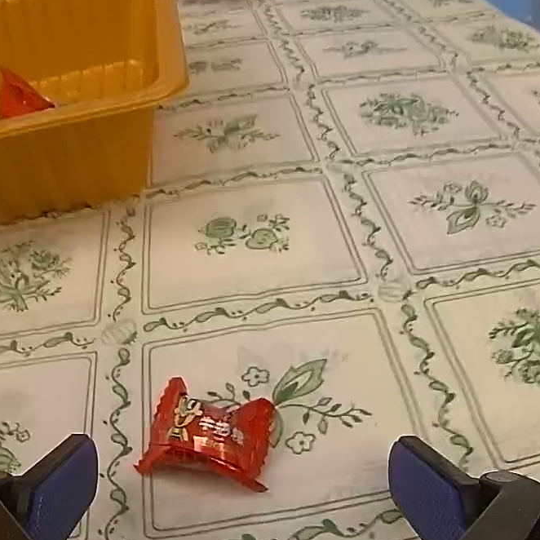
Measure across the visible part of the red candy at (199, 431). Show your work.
True size ≈ 3.5 cm
Edge pixels: (151, 424), (268, 441)
Size in pixels = √((268 - 151)² + (441 - 424)²) = 118 px
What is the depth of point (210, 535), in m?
0.16
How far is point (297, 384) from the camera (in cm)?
19.4
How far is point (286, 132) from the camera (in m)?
0.31
